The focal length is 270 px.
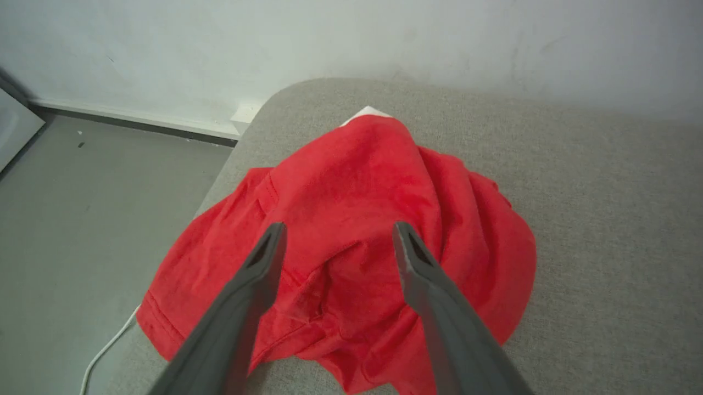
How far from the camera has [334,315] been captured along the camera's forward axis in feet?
0.531

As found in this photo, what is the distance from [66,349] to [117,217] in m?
0.332

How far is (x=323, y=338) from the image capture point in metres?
0.166

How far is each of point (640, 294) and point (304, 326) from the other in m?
0.229

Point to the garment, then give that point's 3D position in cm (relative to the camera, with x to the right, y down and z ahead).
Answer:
(352, 219), at (0.2, 1.8, 17.1)

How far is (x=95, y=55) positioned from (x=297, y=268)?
0.878 meters

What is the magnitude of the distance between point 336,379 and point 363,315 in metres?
0.043

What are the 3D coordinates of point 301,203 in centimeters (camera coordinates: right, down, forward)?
(-3.2, 0.8, 18.3)

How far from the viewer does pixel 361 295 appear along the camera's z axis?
0.156 meters

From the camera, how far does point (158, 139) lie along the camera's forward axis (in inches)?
35.51

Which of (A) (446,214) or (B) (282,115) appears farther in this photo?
(B) (282,115)

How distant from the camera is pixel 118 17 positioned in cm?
51.1

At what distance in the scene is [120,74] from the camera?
2.274 ft

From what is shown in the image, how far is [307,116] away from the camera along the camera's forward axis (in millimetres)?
335

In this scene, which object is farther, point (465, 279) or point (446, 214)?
point (446, 214)

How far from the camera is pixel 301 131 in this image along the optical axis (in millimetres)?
319

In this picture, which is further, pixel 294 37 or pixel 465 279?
pixel 294 37

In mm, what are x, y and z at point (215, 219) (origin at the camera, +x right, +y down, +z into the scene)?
(-126, 27, 254)

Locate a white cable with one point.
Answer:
[112, 341]
